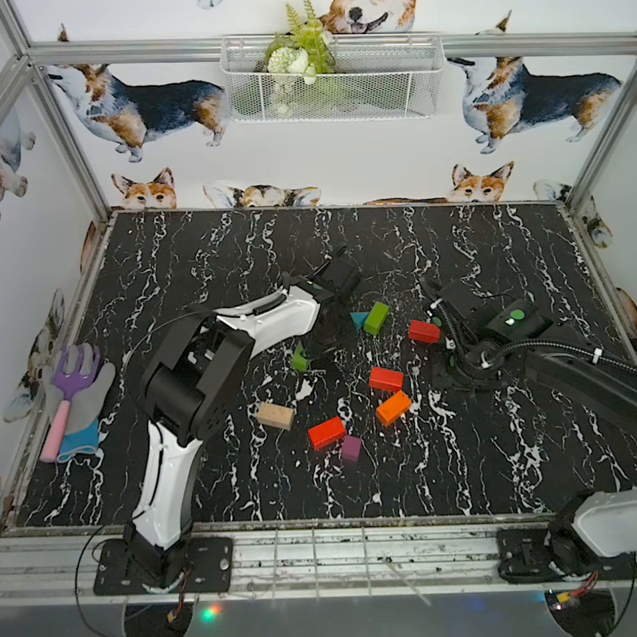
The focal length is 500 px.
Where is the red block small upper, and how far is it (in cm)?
(423, 332), 99.3 cm
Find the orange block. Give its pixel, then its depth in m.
(395, 408), 0.888 m
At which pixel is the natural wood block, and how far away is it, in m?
(278, 416), 0.877 m
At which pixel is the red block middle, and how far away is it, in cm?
(382, 379), 92.3 cm
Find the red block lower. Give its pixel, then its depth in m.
(323, 435), 0.856 m
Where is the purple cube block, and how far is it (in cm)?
(353, 445), 86.2 cm
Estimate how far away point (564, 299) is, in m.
1.069
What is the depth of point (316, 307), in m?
0.705
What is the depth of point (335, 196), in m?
1.275
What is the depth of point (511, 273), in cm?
111.9
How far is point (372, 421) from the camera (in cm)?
89.9
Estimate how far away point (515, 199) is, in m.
1.291
